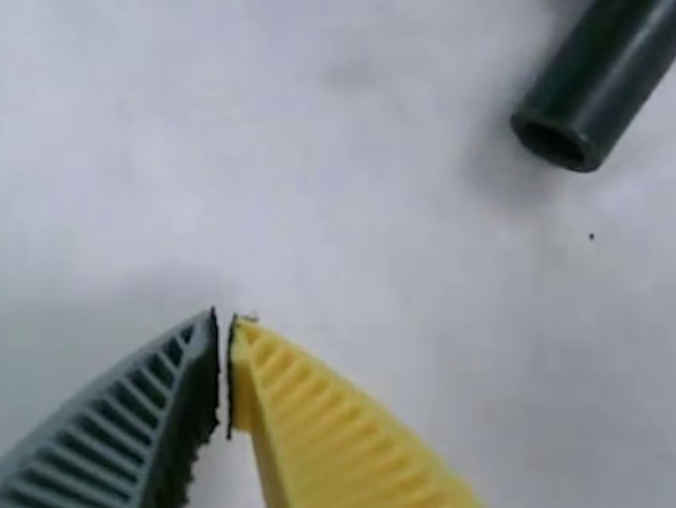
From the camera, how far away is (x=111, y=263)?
0.136 m

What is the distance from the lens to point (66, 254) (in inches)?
5.34

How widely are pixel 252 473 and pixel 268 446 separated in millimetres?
34

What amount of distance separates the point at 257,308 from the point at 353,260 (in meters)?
0.020

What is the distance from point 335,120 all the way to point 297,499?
2.96 inches

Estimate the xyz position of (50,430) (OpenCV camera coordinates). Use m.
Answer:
(-0.039, 0.024, 0.096)

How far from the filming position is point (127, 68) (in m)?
0.140

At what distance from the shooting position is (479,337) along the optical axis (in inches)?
5.45

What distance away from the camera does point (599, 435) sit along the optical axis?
0.138 meters

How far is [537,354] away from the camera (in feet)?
0.455

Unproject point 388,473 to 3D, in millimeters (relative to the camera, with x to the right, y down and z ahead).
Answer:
(6, 28, 96)

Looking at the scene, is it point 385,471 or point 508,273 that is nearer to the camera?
point 385,471

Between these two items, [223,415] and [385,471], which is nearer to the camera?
[385,471]

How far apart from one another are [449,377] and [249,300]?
0.130 ft

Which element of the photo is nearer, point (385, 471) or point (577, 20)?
point (385, 471)

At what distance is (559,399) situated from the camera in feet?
0.453

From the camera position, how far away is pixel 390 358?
13.7 cm

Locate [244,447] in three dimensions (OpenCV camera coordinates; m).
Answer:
(-0.017, 0.035, 0.133)

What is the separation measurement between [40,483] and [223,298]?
0.178ft

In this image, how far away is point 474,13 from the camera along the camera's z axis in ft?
0.474

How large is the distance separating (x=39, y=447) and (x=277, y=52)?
86 mm
